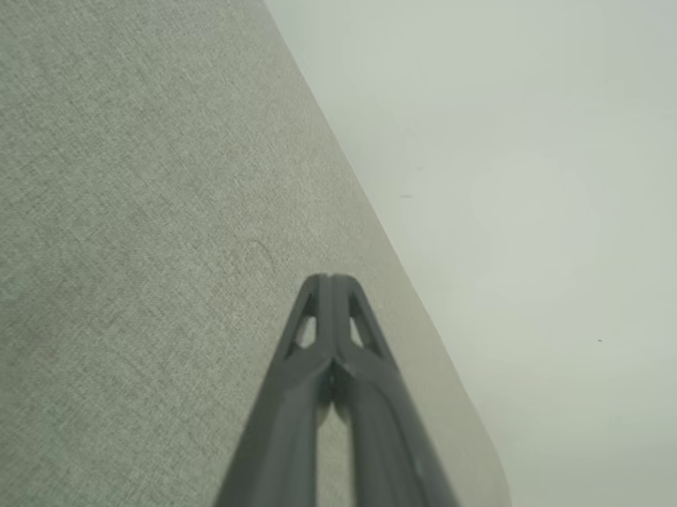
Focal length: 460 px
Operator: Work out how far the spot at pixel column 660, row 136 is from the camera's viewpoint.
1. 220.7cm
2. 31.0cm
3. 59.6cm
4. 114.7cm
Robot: 3. 59.6cm
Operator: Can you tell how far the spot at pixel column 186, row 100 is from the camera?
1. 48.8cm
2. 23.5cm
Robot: 2. 23.5cm
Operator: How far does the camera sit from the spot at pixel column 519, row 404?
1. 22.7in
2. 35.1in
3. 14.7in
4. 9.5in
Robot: 2. 35.1in
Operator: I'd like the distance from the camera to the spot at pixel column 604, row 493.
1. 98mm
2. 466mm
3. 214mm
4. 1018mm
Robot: 4. 1018mm
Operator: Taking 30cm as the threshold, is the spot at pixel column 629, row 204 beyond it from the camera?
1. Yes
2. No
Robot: 1. Yes
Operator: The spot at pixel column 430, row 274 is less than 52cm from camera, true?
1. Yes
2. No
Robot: 2. No
